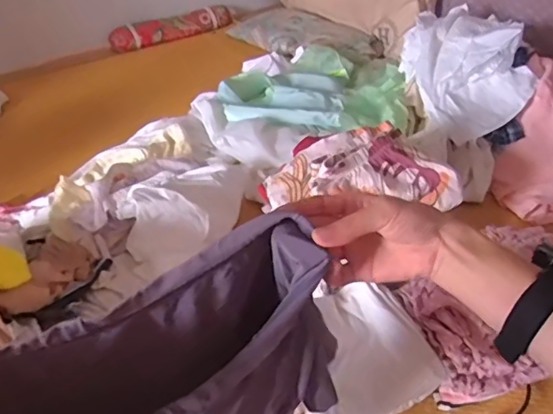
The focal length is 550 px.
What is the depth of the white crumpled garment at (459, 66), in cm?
121.5
